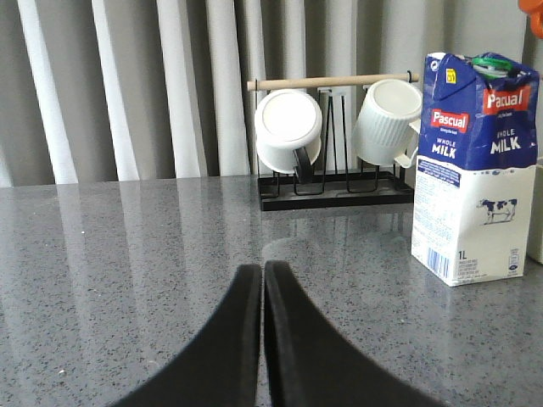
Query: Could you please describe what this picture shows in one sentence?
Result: A speckled grey surface holds a black rack with two white mugs and a blue and white carton of Pascual milk, with a grey and white striped backdrop behind them and dark gripper parts at the bottom edge.
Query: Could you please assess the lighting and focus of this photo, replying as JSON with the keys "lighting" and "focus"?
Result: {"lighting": "bright and fairly even", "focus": "mostly sharp"}
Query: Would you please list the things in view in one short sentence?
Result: There are two white mugs, a black rack with a wooden bar, a milk carton, a speckled surface, a striped backdrop, part of an orange object and dark gripper parts.
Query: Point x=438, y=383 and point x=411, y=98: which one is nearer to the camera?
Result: point x=438, y=383
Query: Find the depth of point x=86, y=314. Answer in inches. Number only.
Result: 14.2
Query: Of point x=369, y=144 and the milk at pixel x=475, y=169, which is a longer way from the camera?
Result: point x=369, y=144
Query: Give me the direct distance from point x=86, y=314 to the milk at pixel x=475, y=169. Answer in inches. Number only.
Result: 13.7
